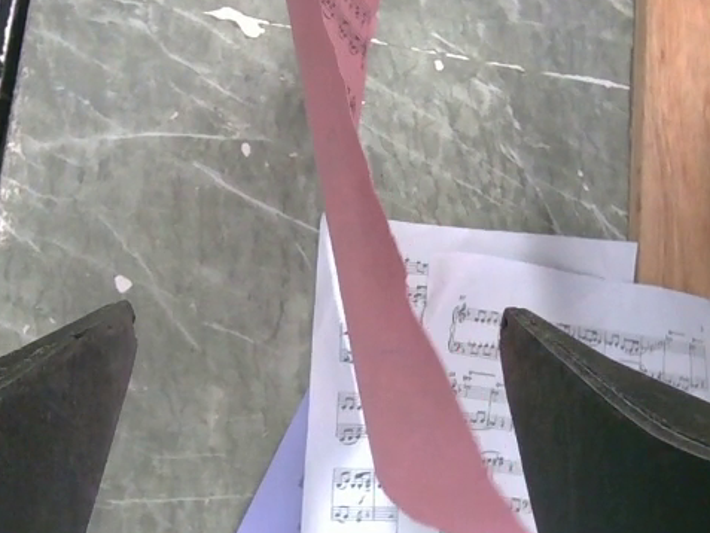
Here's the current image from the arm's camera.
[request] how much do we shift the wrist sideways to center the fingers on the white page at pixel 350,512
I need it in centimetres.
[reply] 1.3 centimetres to the right
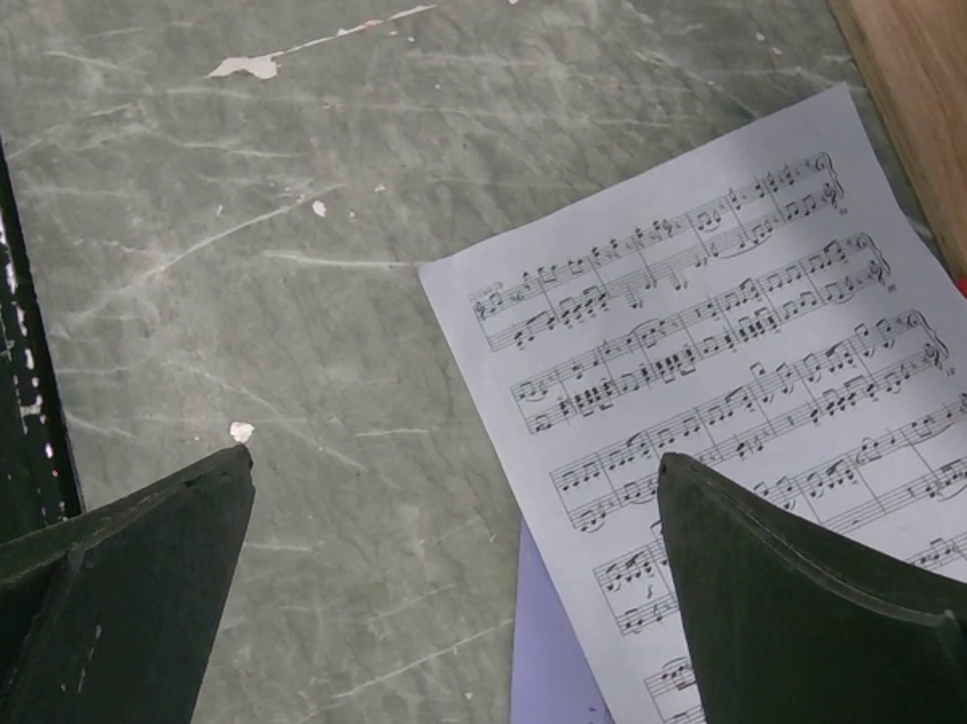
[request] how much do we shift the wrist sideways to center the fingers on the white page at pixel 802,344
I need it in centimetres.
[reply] 14.5 centimetres to the right
